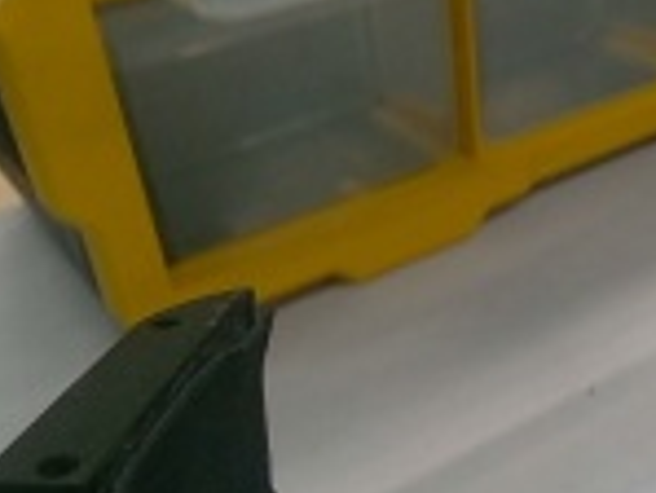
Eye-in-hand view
Which has the larger distance to the camera, pixel column 143, row 85 or pixel column 151, row 345? pixel column 143, row 85
Out of pixel column 305, row 200 and pixel column 600, row 393, which one is the farther away? pixel column 305, row 200
Give me the depth of pixel column 649, row 288. Measure in centimetres. 31.0 centimeters
So is pixel column 614, row 310 further from the camera than 40 centimeters, would you say? (Y/N) N
Find the real distance, not the image one, between pixel column 600, row 393 and pixel column 614, row 310. Measure in centimetres. 4.3 centimeters
Find the distance between pixel column 649, row 288 and pixel column 143, row 85. Measure in centimetres. 17.0 centimeters
Could you estimate how far pixel column 257, row 94 is from the camera? Measure in centimetres. 30.0 centimeters
